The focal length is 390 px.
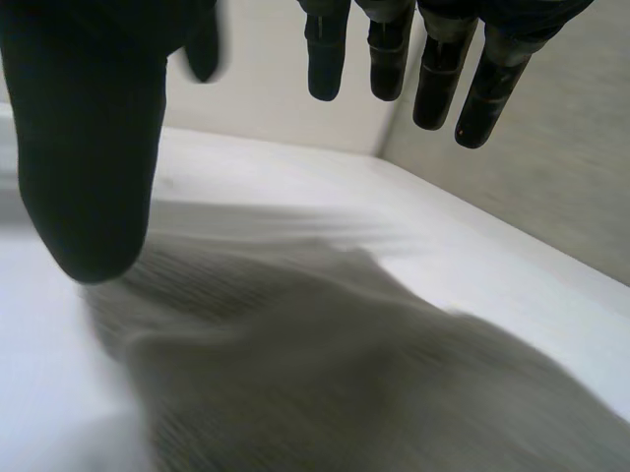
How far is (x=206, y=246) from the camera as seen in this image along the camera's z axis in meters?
0.296

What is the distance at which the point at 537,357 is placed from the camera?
295 mm

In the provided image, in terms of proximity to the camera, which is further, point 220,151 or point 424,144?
point 424,144

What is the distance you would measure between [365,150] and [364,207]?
419 millimetres

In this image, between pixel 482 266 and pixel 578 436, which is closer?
pixel 578 436

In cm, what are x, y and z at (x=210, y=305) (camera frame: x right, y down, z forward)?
(-6.2, 4.4, 23.6)

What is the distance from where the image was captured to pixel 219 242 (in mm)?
306

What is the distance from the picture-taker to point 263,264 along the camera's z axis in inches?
11.64

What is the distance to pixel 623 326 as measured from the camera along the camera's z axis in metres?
0.403

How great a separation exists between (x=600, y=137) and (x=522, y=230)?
18.1 cm

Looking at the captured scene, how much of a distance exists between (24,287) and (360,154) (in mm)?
737

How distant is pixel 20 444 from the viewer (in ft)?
0.451

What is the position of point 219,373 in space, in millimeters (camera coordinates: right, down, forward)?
(-46, 70, 194)

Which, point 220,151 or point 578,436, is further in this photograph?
point 220,151

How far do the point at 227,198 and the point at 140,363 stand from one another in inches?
9.03

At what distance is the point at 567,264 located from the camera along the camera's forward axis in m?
0.565

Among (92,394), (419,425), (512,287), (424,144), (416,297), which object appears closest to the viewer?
(92,394)

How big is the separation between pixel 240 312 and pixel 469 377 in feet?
0.499

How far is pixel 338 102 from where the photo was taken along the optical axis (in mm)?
778

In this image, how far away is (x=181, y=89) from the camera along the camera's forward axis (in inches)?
23.27

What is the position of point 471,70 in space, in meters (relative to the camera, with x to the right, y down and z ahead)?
(0.306, -0.313, 0.740)

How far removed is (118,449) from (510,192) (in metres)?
0.703

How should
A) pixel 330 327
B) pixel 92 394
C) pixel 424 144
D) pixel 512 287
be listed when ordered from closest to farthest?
pixel 92 394 < pixel 330 327 < pixel 512 287 < pixel 424 144
